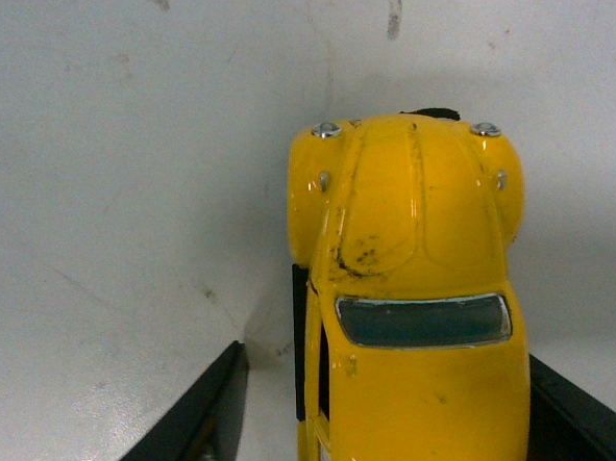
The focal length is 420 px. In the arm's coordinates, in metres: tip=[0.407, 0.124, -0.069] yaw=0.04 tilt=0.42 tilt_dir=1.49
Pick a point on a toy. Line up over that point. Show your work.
Toy: pixel (407, 204)
Going straight down, the gripper lands at: (345, 346)
Offset right in the picture ≈ 0.007 m
Offset up in the picture ≈ 0.035 m
Picture right, in the arm's axes = (cos(yaw), sin(yaw)) = (cos(0.04), sin(0.04)) = (0.999, 0.040)
Picture up, in the arm's axes = (-sin(yaw), cos(yaw)) = (-0.040, 0.999)
Move = offset right × picture right + offset up × picture up = 0.007 × (0.999, 0.040) + 0.035 × (-0.040, 0.999) = (0.006, 0.035) m
Target = tip + move = (0.407, 0.124) + (0.006, 0.035) = (0.413, 0.159) m
Length of the move = √(0.006² + 0.035²) = 0.036 m
Lined up before the move (within 0.02 m)? 0.036 ≥ 0.02, so no
